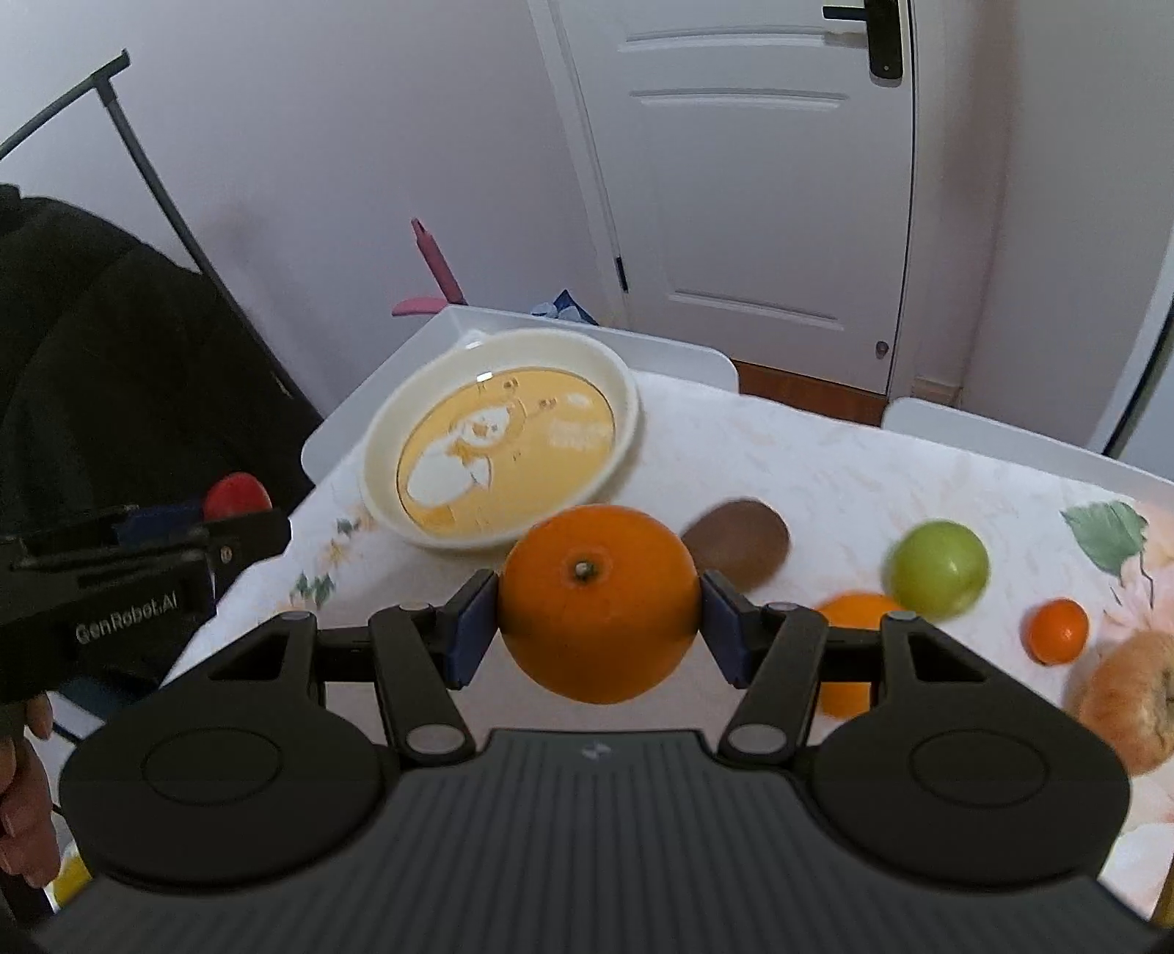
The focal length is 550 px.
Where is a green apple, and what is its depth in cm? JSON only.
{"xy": [938, 566], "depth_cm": 21.5}
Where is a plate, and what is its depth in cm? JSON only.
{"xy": [382, 448], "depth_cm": 38.6}
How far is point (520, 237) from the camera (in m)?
1.19
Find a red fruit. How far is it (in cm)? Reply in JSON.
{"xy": [237, 496], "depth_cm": 17.5}
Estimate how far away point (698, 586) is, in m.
0.13
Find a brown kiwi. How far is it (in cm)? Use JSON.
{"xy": [742, 542], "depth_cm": 26.4}
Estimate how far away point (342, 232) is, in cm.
81.1
